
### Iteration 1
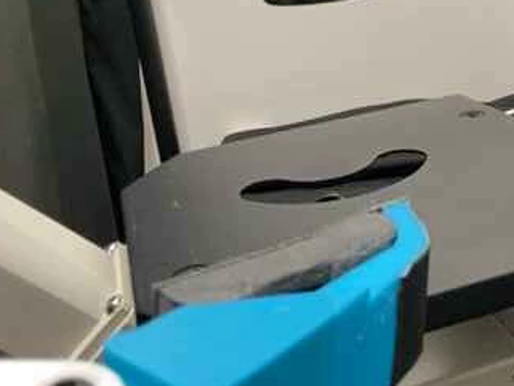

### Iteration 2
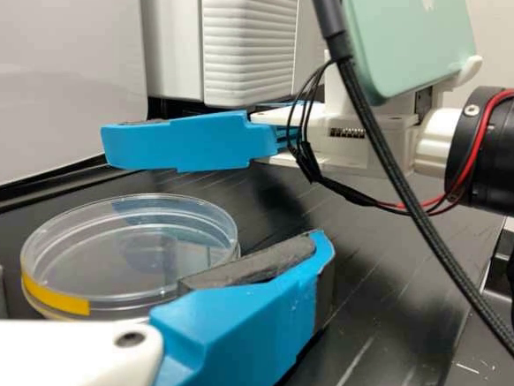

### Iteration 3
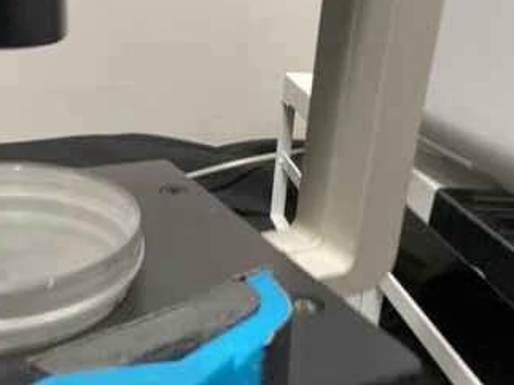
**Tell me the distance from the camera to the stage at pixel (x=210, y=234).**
25.6 centimeters

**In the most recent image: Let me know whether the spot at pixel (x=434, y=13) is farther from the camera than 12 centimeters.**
yes

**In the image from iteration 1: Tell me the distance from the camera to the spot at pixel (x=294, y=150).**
32.3 centimeters

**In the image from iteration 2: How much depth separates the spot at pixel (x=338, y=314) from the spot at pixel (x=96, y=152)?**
17.5 centimeters

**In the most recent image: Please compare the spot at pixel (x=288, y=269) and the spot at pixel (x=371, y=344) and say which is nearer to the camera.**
the spot at pixel (x=371, y=344)

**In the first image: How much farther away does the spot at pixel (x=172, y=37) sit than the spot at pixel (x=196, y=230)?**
58.6 centimeters

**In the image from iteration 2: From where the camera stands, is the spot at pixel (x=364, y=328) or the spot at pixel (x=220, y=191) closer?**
the spot at pixel (x=364, y=328)

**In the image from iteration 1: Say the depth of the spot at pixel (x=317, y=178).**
28.7 centimeters

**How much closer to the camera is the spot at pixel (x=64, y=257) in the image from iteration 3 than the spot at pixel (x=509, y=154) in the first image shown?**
6.5 centimeters

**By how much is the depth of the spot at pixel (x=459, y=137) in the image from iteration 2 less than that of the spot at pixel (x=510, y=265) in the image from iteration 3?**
14.8 centimeters

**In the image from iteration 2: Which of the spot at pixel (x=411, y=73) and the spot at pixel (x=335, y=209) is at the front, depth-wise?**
the spot at pixel (x=411, y=73)

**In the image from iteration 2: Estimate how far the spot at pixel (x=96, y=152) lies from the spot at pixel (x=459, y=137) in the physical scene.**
28.7 centimeters

